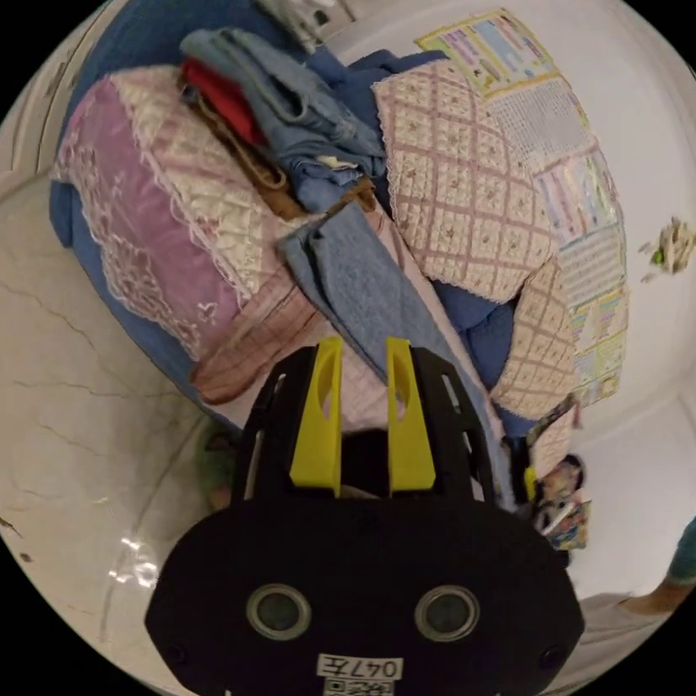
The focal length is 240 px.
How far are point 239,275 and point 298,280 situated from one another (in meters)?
0.088

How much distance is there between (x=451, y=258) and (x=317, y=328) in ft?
2.926

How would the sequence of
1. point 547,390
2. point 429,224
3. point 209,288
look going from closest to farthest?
point 209,288, point 429,224, point 547,390

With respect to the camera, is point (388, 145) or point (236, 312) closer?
point (236, 312)

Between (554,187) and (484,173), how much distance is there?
93.6 centimetres

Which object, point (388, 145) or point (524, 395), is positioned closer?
point (388, 145)

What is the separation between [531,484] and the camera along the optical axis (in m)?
1.095

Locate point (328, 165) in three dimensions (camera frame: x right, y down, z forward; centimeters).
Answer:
(-4.5, -36.5, 39.7)

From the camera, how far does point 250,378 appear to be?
0.350m

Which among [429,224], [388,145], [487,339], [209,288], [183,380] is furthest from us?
[487,339]

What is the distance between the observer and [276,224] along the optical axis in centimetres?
35.9

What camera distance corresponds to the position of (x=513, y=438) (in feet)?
4.688

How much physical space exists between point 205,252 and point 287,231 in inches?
5.86

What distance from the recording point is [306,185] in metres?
0.338

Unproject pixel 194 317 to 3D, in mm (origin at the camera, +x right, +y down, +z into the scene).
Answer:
(-242, -46, 332)

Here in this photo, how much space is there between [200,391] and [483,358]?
145.4 cm

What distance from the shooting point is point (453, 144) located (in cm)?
73.7

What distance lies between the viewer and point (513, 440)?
141.3 cm

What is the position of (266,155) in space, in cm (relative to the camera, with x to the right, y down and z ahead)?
(-13.3, -29.6, 28.7)

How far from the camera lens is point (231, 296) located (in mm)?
308

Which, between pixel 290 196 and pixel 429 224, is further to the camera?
pixel 429 224

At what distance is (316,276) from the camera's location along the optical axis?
1.178 ft

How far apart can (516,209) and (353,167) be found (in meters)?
0.918
